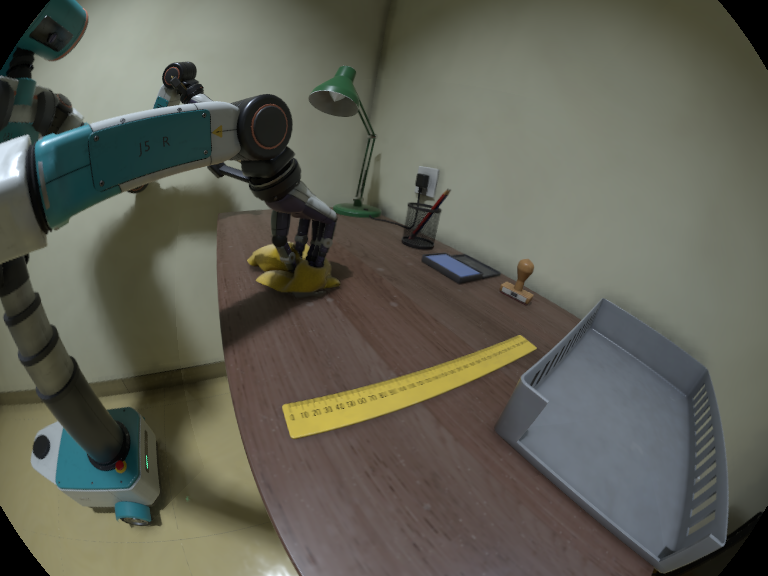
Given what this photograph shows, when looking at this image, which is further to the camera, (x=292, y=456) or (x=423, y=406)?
(x=423, y=406)

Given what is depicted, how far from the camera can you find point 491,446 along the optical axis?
0.18 metres

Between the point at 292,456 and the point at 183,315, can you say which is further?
the point at 183,315

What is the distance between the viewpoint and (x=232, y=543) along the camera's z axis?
0.44 meters

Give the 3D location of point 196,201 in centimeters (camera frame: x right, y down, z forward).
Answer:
(-62.9, -29.0, 70.5)

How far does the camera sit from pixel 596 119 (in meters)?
0.31

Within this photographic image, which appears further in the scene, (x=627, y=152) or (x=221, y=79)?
(x=221, y=79)

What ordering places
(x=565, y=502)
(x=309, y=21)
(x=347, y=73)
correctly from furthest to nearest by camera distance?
(x=309, y=21)
(x=347, y=73)
(x=565, y=502)

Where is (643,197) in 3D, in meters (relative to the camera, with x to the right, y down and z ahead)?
(0.443, -0.154, 0.280)

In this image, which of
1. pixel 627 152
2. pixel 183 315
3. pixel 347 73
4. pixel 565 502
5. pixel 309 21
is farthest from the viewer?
pixel 183 315

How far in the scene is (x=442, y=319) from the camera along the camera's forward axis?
35.2 cm

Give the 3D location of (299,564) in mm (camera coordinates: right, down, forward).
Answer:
(-48, 157, 86)

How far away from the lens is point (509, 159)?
1.630ft

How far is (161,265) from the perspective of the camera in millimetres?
713

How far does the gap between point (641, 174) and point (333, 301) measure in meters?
0.56

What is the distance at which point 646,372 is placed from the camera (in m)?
0.27

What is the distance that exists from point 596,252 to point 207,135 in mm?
584

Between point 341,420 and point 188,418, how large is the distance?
107.1 centimetres

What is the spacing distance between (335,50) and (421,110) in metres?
0.44

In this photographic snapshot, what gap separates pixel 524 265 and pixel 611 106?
368mm

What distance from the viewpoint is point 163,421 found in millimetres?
731

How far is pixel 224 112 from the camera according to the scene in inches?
6.43

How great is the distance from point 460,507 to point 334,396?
13.5 cm
